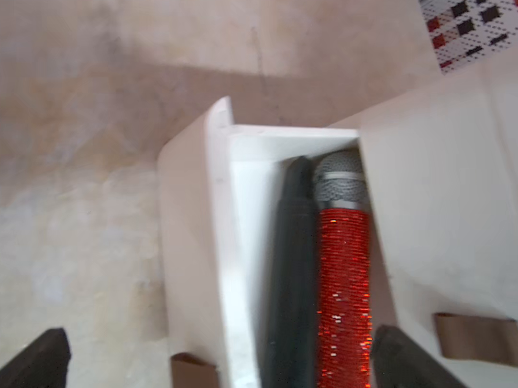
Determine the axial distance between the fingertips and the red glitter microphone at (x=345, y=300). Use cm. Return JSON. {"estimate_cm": 10.0}
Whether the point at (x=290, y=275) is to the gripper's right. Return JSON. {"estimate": true}
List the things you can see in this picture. White drawer, sparkly red microphone, long black object, brown tabs, perforated white item, gripper fingers
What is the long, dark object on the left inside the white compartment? A long black item, possibly a case
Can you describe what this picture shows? A view from above of an open white drawer holding a sparkly red microphone and a long black object, with dark gripper fingers at the bottom corners.
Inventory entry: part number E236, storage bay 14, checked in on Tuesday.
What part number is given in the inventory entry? E236
